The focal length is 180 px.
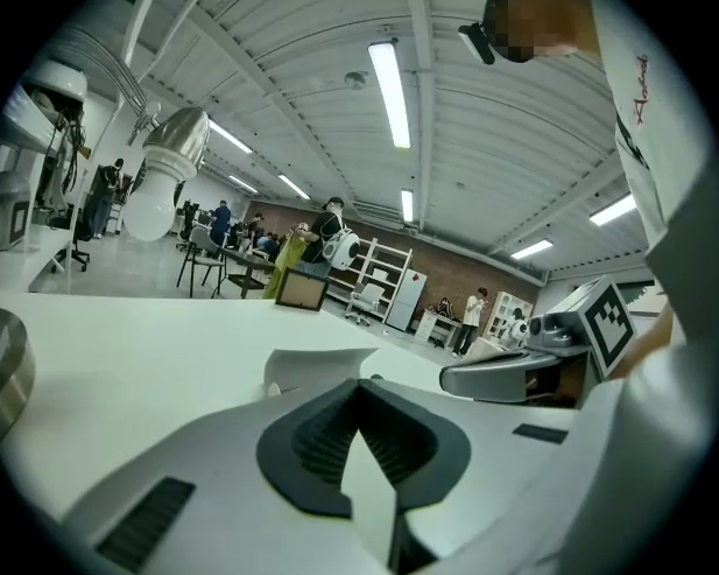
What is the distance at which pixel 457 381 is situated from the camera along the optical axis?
13.3cm

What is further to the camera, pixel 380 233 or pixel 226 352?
pixel 380 233

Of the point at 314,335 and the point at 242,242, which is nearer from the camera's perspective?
the point at 314,335

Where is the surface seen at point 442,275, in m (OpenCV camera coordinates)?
(2.157, -0.305, 4.359)

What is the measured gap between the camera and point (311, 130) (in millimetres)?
2196

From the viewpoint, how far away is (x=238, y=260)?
1692 mm

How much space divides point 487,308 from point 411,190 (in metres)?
3.55

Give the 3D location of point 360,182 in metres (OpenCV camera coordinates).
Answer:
(0.037, -2.307, 3.531)

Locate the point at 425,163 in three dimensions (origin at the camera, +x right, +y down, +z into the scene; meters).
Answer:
(0.890, -1.638, 1.986)

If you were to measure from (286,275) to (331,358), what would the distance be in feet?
1.02

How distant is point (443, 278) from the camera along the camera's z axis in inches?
171.20

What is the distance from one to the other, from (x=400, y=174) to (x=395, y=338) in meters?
3.09

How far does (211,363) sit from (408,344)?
3.54 m

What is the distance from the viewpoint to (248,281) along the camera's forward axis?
1.81 metres

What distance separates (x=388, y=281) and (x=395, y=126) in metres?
3.46

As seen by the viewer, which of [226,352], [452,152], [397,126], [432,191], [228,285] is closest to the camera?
[226,352]

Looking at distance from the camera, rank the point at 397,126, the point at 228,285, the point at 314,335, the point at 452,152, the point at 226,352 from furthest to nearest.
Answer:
the point at 228,285
the point at 452,152
the point at 397,126
the point at 314,335
the point at 226,352

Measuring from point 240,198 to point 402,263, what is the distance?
5.31m

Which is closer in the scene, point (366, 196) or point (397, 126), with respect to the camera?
point (397, 126)

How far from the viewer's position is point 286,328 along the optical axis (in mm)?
363

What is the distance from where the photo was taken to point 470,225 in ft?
11.25

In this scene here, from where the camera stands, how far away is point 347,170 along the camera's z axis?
3210 mm

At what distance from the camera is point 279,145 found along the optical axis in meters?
2.77
